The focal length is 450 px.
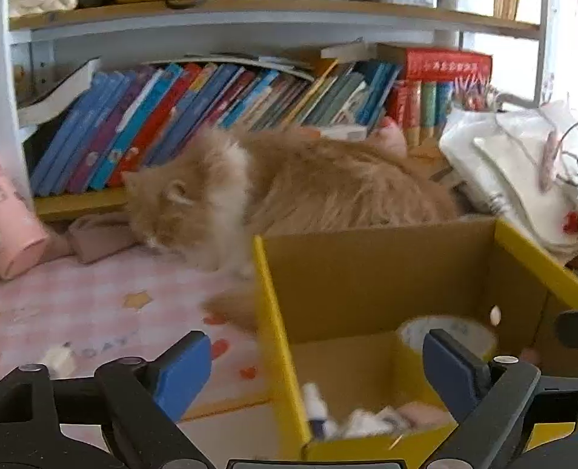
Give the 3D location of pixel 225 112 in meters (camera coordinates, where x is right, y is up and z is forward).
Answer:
(-0.103, 0.193, 0.701)

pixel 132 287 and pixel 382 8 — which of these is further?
pixel 382 8

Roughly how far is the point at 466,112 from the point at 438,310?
1.292 feet

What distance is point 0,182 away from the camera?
49.8 cm

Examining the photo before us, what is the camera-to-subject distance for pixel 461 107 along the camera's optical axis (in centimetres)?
74.9

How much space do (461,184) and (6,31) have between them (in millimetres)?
698

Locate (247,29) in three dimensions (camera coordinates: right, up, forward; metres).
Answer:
(-0.084, 0.391, 0.802)

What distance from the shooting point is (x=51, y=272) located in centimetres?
54.0

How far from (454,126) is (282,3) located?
0.32m

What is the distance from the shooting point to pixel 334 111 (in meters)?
0.76

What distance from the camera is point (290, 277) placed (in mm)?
388

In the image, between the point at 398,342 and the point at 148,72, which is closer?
the point at 398,342

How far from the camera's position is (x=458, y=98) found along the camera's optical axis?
75.4 centimetres

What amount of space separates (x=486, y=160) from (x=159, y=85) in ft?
1.66

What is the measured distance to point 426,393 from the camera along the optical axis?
1.059 feet

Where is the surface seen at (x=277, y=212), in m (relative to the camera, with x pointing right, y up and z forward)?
(-0.013, 0.024, 0.504)

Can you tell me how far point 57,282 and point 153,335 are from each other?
0.18 meters

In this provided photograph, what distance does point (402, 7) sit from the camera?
62.1 centimetres

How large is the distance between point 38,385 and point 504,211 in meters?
0.59

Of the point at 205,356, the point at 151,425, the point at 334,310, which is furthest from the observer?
the point at 334,310

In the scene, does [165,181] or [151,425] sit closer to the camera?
[151,425]

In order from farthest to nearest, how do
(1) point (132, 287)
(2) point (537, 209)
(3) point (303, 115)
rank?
(3) point (303, 115) > (2) point (537, 209) > (1) point (132, 287)

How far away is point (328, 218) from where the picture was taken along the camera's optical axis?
0.47 meters
